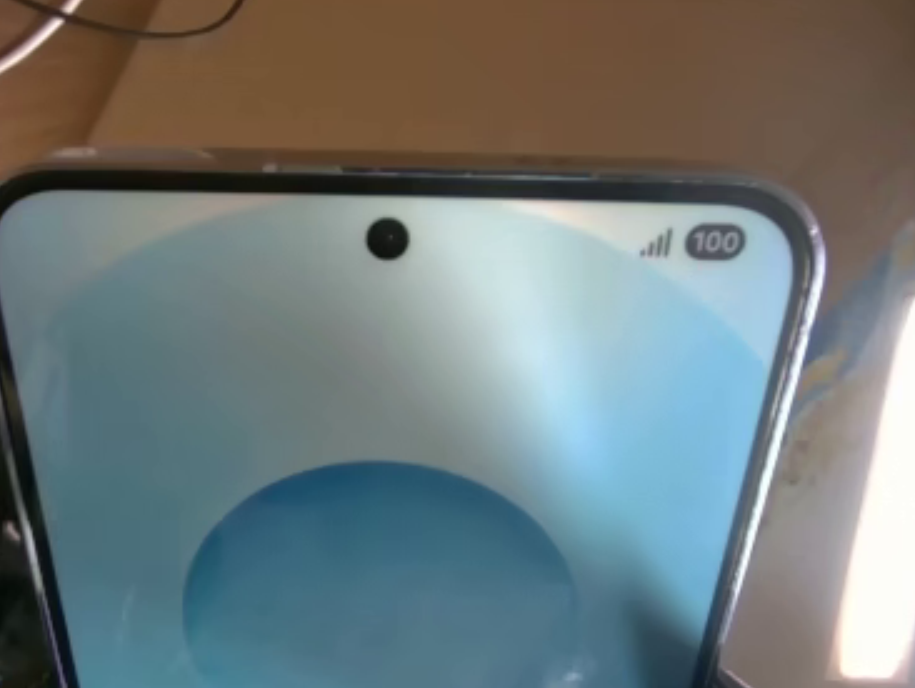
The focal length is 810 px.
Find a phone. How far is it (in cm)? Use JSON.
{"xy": [391, 396], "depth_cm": 7.6}
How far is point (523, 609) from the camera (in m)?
0.09
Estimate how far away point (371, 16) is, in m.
0.78
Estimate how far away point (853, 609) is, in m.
2.65
